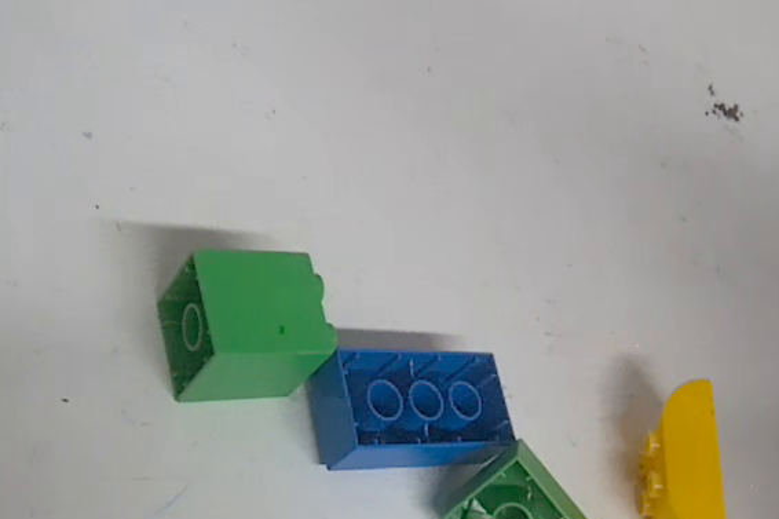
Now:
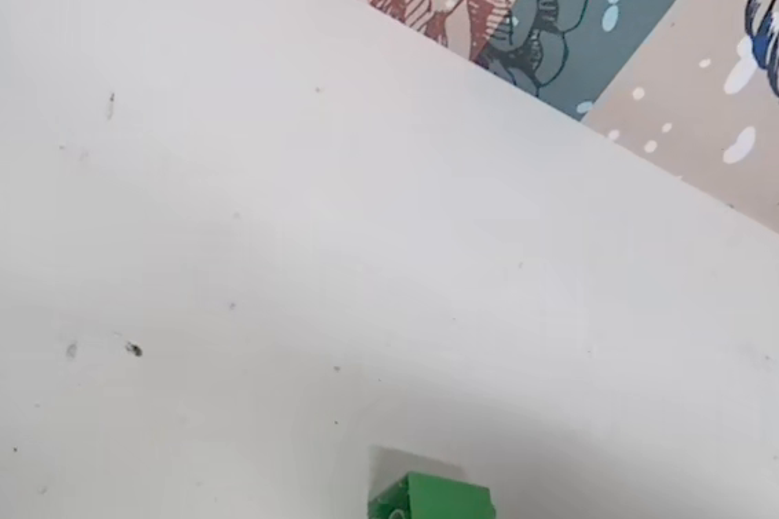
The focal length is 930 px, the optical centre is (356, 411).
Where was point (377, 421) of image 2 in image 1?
[153, 195]
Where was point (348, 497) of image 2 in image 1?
[127, 300]
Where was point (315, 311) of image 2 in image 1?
[45, 61]
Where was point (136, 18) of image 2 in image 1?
out of view
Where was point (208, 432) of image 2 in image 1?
out of view
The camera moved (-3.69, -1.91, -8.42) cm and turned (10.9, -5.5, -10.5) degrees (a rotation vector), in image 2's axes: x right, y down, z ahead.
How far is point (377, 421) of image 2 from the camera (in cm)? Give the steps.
Same point in image 1: (153, 195)
Lens distortion: small, but non-square pixels can throw off triangulation
Depth by eye ≈ 39.7 cm
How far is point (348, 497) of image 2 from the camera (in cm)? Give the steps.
Same point in image 1: (127, 300)
Lens distortion: small
With the camera's turn undone = (127, 300) rotated by (-10.9, 5.5, 10.5) degrees = (228, 446)
Disparity in x = 228 − 348 = -120 px
Pixels from centre = 228 − 356 = -128 px
Depth = (focal length × move right − pixels from centre × move ahead) / disparity = (930 × (-3.69) − (-128) × (-8.42)) / (-120) = (-3431.7 − 1077.76) / (-120) = -4509.46 / (-120) = 37.6 cm
